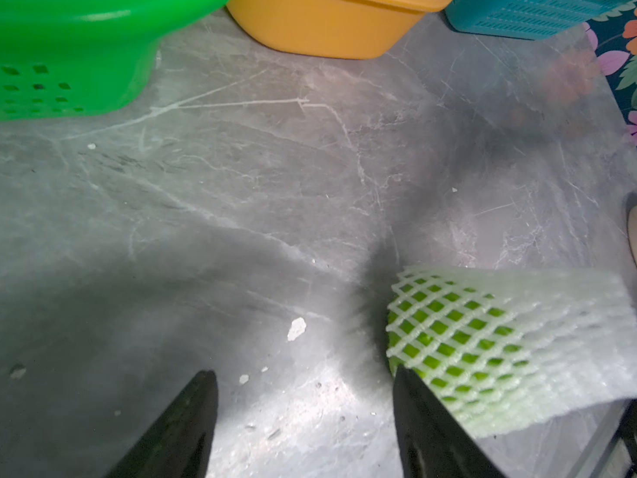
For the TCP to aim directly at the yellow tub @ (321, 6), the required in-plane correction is 0 inches right and 4 inches up.
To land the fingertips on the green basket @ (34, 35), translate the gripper 2 inches left, 4 inches up and 1 inch forward.
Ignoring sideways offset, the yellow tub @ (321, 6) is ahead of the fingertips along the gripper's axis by 5 inches.
